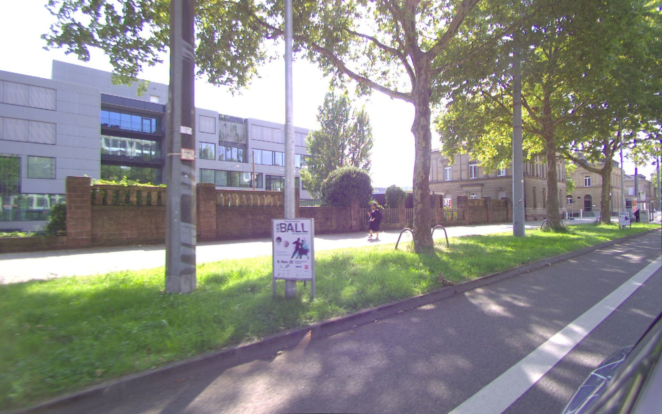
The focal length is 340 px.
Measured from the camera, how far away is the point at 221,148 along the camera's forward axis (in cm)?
5175

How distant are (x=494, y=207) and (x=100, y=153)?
47.4m

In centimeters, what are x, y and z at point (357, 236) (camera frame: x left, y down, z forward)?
(-160, 163, 1756)

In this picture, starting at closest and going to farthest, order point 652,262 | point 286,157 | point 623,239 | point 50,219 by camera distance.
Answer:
point 286,157
point 652,262
point 50,219
point 623,239

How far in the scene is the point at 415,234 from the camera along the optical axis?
11.3m

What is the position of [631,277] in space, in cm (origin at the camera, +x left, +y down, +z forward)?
(-644, 151, 723)

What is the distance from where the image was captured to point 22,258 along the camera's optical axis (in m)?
9.73

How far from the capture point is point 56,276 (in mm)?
6990

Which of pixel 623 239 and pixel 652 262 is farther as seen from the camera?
pixel 623 239

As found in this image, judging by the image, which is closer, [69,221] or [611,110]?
[69,221]

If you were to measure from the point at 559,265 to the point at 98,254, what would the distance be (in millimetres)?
12919

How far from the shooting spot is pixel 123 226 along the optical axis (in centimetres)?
1325

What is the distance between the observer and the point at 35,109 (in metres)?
37.8

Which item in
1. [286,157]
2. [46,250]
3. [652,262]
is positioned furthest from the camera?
[46,250]

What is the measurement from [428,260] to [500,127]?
20.6 m

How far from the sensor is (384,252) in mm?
9299

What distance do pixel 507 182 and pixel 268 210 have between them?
1375 inches

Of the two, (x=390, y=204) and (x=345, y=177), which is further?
(x=390, y=204)

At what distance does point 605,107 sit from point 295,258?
80.9ft

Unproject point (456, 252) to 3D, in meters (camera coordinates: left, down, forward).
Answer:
(-3.73, 1.36, 9.80)

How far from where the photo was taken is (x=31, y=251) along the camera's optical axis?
11.2 meters

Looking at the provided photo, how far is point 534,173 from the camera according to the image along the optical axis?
41773mm

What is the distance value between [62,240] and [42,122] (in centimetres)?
3604
